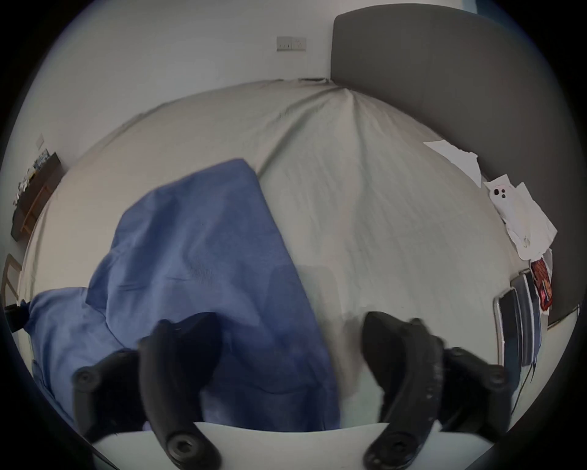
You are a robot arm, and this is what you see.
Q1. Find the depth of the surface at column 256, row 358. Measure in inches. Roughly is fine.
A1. 5 inches.

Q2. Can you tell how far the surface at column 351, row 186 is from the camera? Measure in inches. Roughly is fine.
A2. 7 inches.

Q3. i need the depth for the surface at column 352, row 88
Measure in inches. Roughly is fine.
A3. 25 inches.

